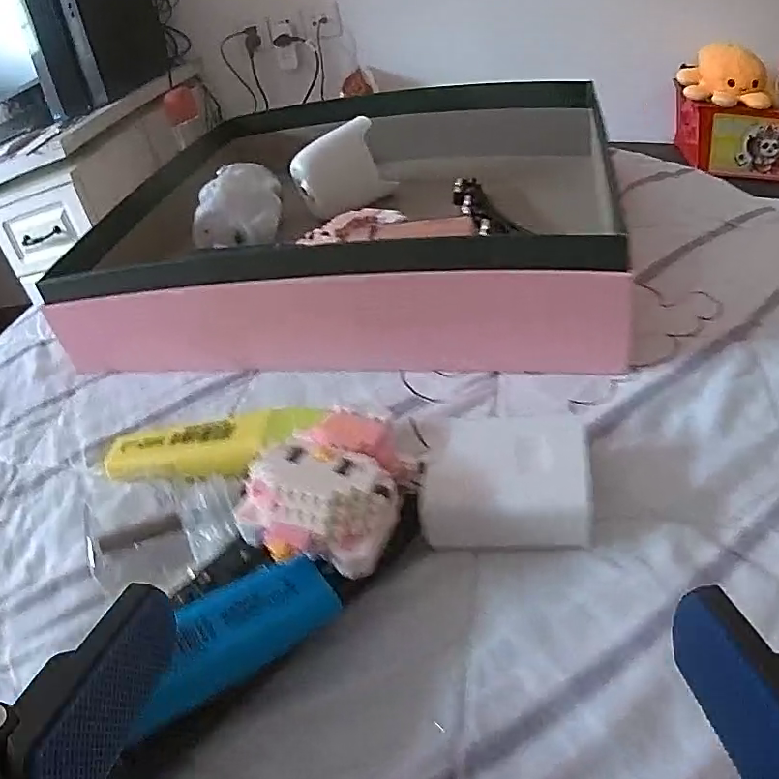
Which horizontal direction in the camera image points from the yellow plush at (729, 74) toward the yellow highlighter at (200, 442): left or right?
left
If something struck the yellow plush at (729, 74) on its right as seen in the photo, would the yellow plush at (729, 74) move toward the edge or the middle of the frame?
the middle
A caption banner slides in from one edge of the photo. From which edge, top or bottom, must it come to cover the yellow plush at (729, 74) before the blue highlighter at (249, 636)?
top
